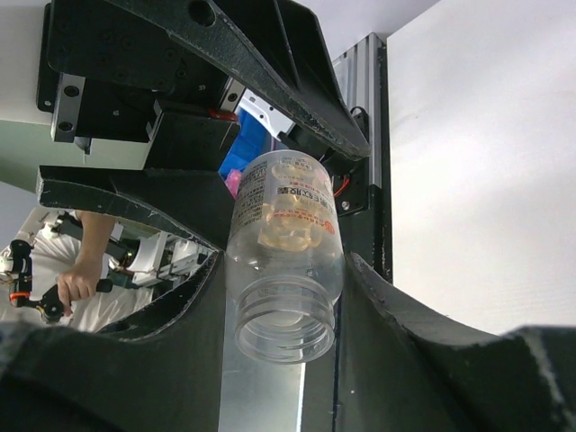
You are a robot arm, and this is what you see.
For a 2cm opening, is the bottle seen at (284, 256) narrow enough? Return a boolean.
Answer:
false
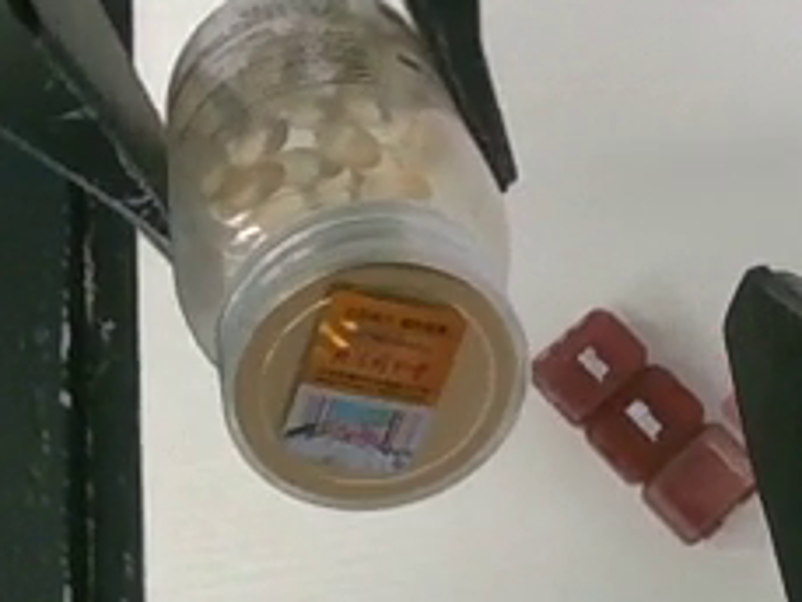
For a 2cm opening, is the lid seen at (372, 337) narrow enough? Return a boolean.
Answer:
false
